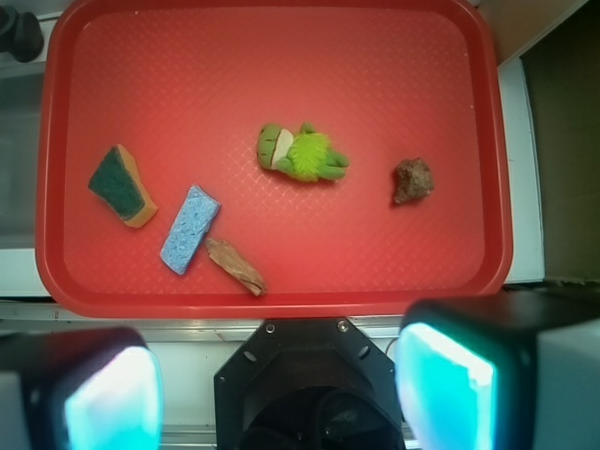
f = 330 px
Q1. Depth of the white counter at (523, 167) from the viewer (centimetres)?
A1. Approximately 31.2 centimetres

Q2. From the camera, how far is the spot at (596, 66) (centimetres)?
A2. Approximately 23.9 centimetres

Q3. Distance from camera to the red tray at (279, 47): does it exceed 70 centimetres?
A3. No

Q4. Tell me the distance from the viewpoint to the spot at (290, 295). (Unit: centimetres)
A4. Approximately 27.6 centimetres

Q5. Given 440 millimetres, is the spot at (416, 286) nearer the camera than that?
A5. Yes

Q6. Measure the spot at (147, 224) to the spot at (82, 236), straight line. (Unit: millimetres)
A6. Approximately 59 millimetres

